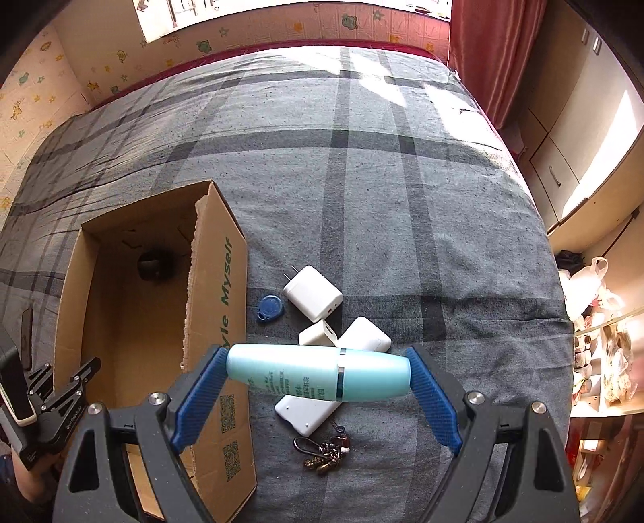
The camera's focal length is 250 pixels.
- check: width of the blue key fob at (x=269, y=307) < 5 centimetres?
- Yes.
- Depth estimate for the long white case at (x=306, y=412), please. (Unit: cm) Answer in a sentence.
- Along the camera's viewing axis, the long white case at (x=306, y=412) is 21.4 centimetres out.
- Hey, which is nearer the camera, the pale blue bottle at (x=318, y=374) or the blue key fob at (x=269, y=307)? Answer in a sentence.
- Depth-wise, of the pale blue bottle at (x=318, y=374) and the blue key fob at (x=269, y=307), the nearer is the pale blue bottle.
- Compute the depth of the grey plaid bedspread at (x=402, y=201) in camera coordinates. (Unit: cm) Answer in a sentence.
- The grey plaid bedspread at (x=402, y=201) sits 31.2 centimetres from the camera.
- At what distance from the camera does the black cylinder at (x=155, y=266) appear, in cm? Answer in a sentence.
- The distance between the lens and the black cylinder at (x=155, y=266) is 26.1 centimetres.
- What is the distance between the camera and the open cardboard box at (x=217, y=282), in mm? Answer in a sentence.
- The open cardboard box at (x=217, y=282) has a depth from the camera of 196 millimetres.
